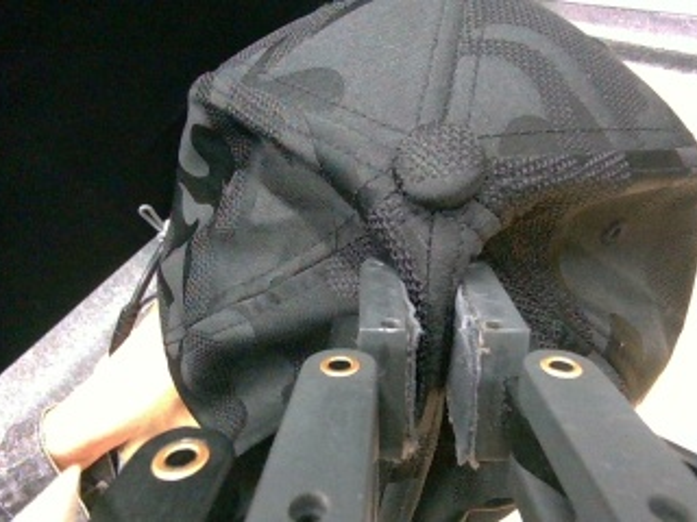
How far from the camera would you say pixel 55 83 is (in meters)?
1.156

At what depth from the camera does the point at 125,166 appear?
1348 mm

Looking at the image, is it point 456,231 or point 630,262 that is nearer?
point 456,231

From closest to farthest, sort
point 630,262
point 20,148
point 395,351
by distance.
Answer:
point 395,351 < point 630,262 < point 20,148

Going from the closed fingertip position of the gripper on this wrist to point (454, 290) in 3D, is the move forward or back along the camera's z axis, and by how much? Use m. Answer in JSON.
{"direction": "back", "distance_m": 0.027}

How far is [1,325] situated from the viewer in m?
1.347

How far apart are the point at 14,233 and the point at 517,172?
1.462 meters

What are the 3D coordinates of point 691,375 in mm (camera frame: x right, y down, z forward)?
(215, 72, 281)

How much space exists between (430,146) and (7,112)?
1.342m

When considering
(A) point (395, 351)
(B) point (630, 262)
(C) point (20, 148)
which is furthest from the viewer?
(C) point (20, 148)

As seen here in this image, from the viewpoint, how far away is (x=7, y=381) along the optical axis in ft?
4.672

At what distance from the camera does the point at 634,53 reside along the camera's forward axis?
133.1 centimetres

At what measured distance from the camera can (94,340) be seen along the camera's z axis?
1.396m

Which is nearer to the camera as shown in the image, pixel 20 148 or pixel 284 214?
pixel 284 214

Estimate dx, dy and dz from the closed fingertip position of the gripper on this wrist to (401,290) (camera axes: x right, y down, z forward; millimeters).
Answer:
(-7, -1, -26)

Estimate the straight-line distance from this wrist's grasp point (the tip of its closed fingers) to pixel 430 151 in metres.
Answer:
0.037

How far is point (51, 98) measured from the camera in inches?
45.80

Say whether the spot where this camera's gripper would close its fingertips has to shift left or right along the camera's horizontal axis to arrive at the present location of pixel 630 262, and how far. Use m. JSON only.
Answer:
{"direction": "right", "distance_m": 0.053}

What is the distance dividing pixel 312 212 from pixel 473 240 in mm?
37

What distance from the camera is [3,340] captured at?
136.9 cm

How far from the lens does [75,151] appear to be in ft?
4.101

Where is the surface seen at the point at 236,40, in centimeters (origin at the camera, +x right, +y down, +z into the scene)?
(-31.9, -63.6, 138.0)

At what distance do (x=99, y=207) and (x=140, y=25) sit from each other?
1.630 ft

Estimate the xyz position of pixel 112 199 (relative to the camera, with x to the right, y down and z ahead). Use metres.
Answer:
(-0.659, -0.174, 1.370)

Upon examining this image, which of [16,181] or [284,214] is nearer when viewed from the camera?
[284,214]

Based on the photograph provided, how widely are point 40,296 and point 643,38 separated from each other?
1.882 m

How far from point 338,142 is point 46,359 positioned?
1.610 m
